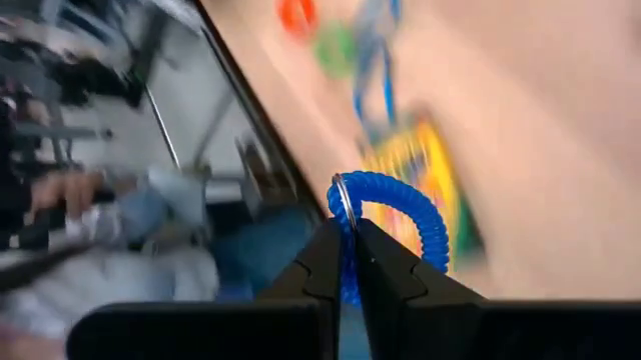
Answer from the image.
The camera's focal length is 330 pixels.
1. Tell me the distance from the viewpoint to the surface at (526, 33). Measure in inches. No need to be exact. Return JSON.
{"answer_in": 8}
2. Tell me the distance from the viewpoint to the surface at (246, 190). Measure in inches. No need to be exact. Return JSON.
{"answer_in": 12}
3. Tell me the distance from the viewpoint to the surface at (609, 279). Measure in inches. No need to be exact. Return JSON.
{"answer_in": 7}
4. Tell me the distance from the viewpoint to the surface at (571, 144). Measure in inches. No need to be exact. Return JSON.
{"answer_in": 7}
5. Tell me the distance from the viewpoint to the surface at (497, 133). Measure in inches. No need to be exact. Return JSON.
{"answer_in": 8}
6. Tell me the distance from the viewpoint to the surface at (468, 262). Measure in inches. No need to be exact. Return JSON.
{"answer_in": 9}
